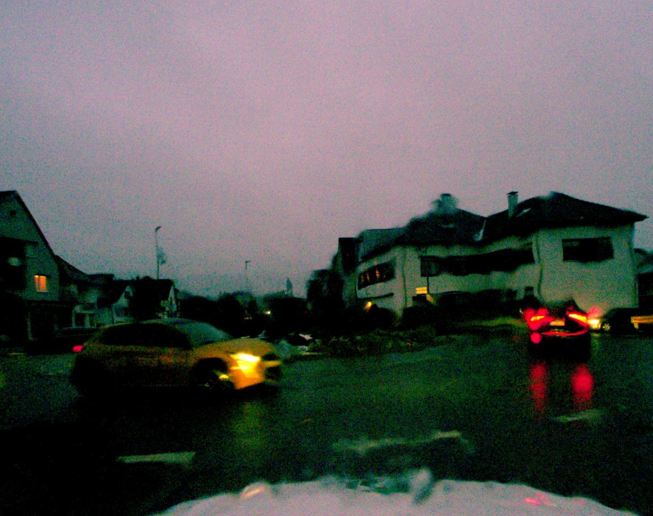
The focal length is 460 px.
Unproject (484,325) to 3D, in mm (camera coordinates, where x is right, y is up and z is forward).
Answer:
(11627, -4795, 32125)

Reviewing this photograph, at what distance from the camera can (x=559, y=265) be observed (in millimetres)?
31420

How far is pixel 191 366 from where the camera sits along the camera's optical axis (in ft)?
28.2

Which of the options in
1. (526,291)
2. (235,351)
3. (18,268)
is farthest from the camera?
(526,291)

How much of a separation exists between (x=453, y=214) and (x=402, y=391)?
1562 inches

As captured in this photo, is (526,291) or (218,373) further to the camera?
(526,291)

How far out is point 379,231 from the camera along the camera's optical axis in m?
48.5

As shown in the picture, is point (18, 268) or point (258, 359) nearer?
point (18, 268)

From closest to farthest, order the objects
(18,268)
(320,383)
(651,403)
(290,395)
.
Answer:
(18,268) < (651,403) < (290,395) < (320,383)

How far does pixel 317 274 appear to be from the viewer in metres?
65.0

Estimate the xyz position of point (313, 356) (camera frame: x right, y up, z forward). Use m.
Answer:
(-0.32, -2.82, 13.22)

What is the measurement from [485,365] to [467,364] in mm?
430

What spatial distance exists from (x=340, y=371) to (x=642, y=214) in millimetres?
30895

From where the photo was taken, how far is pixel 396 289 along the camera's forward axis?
39054 millimetres

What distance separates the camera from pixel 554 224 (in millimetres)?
31631

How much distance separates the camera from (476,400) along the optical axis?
22.1 ft

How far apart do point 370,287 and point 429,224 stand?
9119 mm

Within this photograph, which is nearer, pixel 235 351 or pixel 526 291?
pixel 235 351

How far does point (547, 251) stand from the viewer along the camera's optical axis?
1241 inches

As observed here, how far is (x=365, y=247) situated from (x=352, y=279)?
10.2m

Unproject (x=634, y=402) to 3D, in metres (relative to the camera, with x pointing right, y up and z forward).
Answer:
(4.54, -2.07, 6.12)

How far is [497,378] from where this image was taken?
866cm

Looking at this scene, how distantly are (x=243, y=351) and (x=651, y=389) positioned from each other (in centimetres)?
715
